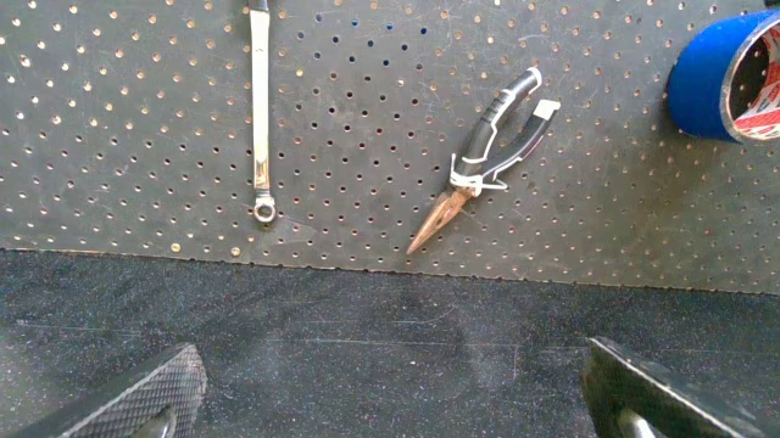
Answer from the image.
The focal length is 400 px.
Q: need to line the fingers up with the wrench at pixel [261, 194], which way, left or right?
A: left
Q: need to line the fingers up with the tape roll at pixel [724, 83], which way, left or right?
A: right
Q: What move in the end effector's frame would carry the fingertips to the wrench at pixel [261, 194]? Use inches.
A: left 4.3 / down 2.2 / forward 9.4
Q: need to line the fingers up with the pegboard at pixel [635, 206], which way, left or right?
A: right
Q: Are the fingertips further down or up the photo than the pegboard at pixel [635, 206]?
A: down
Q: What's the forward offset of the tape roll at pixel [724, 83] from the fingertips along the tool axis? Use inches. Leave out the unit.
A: 8.8
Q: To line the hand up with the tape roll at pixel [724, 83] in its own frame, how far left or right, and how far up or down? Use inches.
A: right 9.2 / up 1.6
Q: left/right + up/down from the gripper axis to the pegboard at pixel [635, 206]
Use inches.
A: right 9.0 / down 2.9
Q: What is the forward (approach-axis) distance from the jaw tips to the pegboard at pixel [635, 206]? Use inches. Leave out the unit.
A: 10.5
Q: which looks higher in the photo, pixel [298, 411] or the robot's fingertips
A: the robot's fingertips
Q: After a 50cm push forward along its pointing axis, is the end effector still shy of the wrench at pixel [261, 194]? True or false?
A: false
